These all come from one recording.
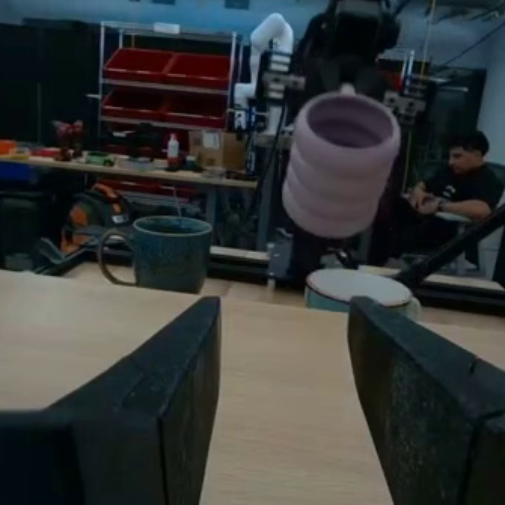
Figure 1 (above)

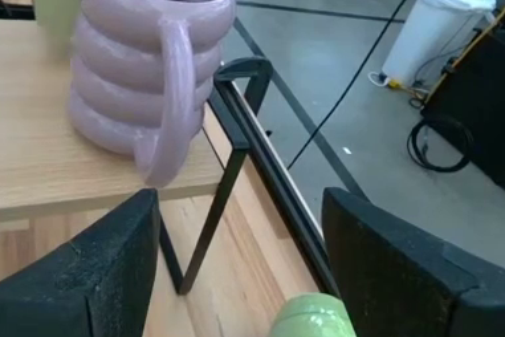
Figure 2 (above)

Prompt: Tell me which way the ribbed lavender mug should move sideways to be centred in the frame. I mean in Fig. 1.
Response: left

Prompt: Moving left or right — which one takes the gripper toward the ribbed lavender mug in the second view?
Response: left

